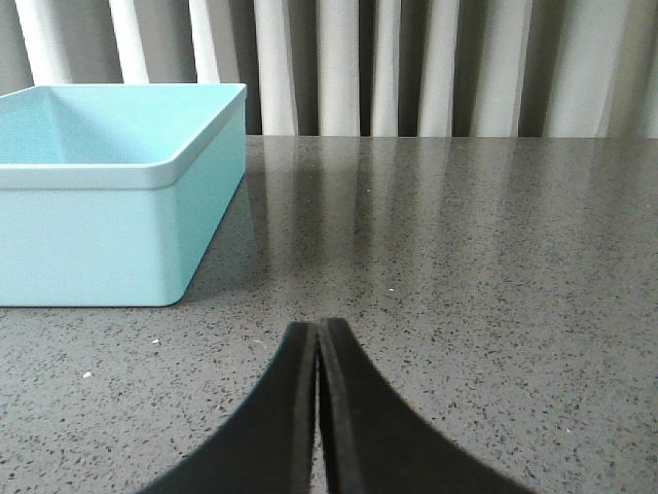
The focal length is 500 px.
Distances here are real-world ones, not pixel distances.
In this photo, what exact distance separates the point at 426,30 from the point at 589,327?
0.51 m

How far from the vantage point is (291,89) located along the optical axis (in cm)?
76.0

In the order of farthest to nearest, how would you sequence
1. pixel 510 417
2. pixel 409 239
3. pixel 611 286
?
pixel 409 239 → pixel 611 286 → pixel 510 417

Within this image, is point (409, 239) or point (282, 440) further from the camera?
point (409, 239)

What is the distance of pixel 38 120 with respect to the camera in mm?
561

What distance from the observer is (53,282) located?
0.34 m

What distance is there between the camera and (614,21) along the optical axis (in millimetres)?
667

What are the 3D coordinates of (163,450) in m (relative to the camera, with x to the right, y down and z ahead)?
(-0.080, 0.109, 0.244)

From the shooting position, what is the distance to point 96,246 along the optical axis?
32.7 centimetres

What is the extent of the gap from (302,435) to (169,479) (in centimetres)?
1.9

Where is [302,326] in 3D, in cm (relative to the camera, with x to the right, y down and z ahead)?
(-0.6, 2.2, 10.7)

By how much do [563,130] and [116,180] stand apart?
2.124 feet

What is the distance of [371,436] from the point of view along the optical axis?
0.226ft

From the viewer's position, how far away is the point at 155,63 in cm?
74.9

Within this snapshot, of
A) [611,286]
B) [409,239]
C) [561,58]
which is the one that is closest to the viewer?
[611,286]

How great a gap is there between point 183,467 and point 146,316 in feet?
0.99

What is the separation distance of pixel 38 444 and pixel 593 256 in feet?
1.30

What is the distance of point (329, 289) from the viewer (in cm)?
37.2

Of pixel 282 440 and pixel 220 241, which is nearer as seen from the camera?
pixel 282 440

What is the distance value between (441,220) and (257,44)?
0.43 m

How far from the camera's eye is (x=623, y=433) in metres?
0.25

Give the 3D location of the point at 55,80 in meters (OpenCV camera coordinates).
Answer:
(-0.396, -0.207, 0.734)

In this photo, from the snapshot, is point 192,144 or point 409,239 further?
point 409,239
